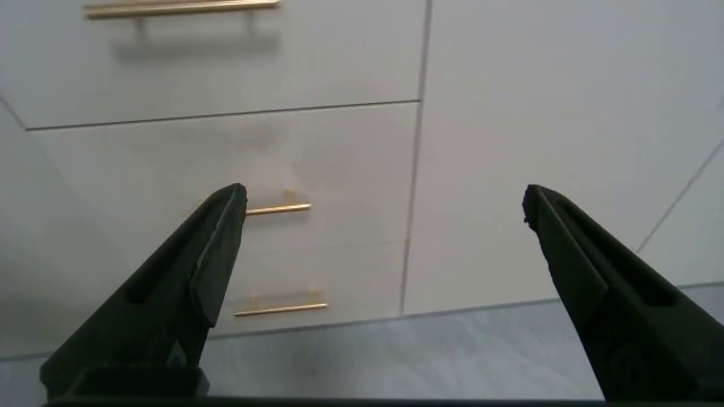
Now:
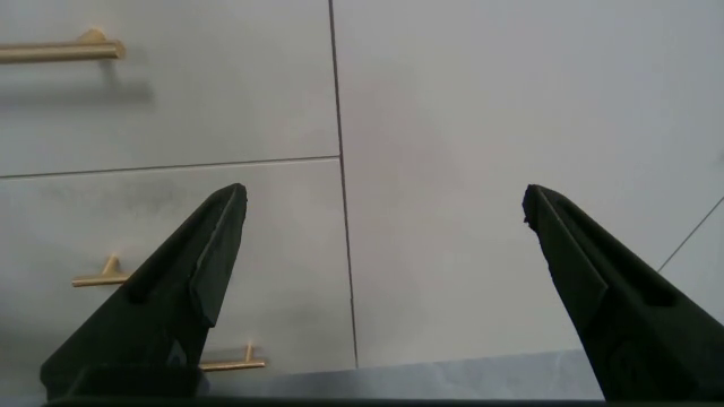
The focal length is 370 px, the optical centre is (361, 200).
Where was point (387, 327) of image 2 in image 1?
[431, 268]
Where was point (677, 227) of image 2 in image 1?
[680, 165]
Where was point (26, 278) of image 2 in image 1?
[137, 216]
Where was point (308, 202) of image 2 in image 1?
[390, 138]
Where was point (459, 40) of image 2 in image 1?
out of view
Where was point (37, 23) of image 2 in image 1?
out of view
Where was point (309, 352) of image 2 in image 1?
[358, 297]
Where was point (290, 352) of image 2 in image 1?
[342, 297]
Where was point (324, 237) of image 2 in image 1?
[396, 173]
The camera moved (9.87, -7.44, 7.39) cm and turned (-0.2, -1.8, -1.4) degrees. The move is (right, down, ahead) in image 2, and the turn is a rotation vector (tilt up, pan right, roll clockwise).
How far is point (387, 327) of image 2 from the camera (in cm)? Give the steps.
In image 1: (431, 268)
Lens distortion: small
With the camera's turn undone = (431, 268) rotated by (0.2, 1.8, 1.4) degrees = (441, 269)
Shift in y = 269 - 327 = -58 px
Pixels from centre = 269 - 200 = 69 px
Depth = (focal length * move down - pixels from centre * move ahead) / shift = (370 * (-7.44) - 69 * 7.39) / (-58) = (-2752.8 - 509.91) / (-58) = -3262.71 / (-58) = 56.3 cm
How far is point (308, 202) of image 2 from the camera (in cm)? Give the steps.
In image 1: (390, 138)
Lens distortion: small
With the camera's turn undone = (390, 138) rotated by (0.2, 1.8, 1.4) degrees = (403, 137)
Shift in x = 403 - 308 = 95 px
Pixels from centre = 403 - 361 = 42 px
Depth = (focal length * move right - pixels from centre * move ahead) / shift = (370 * 9.87 - 42 * 7.39) / 95 = (3651.9 - 310.38) / 95 = 3341.52 / 95 = 35.2 cm
